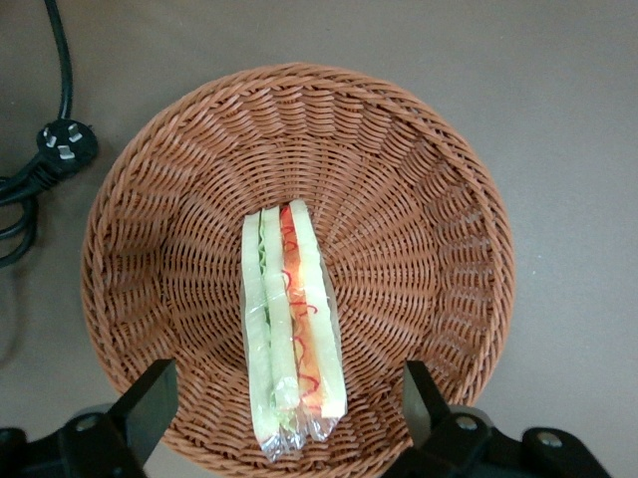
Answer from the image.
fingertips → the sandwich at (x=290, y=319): 6.0 centimetres.
